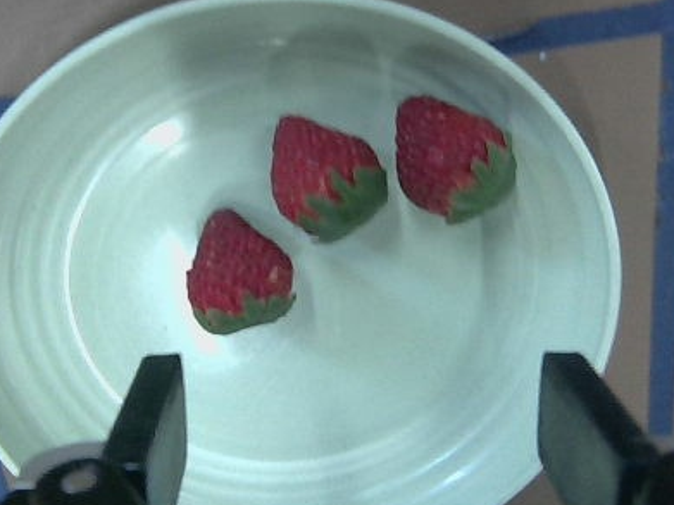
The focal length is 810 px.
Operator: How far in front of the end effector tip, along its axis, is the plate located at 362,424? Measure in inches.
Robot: 4.0
